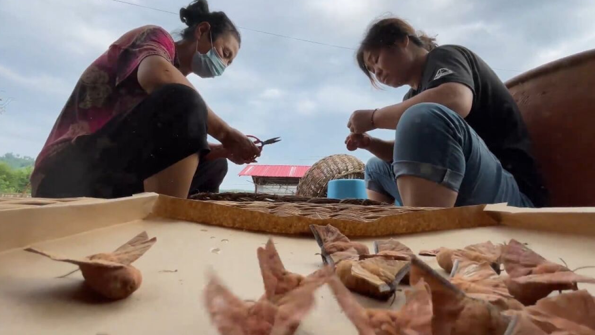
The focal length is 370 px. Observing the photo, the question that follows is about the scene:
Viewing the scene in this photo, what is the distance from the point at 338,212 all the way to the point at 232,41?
2.55ft

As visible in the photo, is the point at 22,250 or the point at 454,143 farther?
the point at 454,143

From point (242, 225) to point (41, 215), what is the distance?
0.52 feet

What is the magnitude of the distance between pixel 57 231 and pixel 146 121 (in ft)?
1.28

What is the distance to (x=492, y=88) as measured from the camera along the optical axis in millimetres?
688

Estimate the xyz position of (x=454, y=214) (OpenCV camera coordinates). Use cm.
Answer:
(15, 5, 36)

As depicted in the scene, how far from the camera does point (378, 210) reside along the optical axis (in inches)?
15.9

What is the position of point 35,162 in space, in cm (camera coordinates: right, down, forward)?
(-47, -1, 66)

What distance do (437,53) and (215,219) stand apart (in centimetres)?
56

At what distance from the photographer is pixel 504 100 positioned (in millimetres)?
685

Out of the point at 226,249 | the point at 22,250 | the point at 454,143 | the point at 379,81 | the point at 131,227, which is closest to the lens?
the point at 22,250

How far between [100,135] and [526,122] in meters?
0.80

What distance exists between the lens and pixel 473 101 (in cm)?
68

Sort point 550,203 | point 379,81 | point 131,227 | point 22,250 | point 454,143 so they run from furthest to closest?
point 379,81, point 550,203, point 454,143, point 131,227, point 22,250

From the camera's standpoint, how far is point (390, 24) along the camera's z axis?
816 millimetres

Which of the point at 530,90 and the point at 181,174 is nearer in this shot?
the point at 181,174

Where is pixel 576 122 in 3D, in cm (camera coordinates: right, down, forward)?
(47, -8, 63)

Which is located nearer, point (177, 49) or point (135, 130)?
point (135, 130)

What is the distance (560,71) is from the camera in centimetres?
66

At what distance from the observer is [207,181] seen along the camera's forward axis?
96cm

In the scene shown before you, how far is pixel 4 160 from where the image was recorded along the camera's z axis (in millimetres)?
952

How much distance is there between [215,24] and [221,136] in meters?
0.35

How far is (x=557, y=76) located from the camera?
66 cm
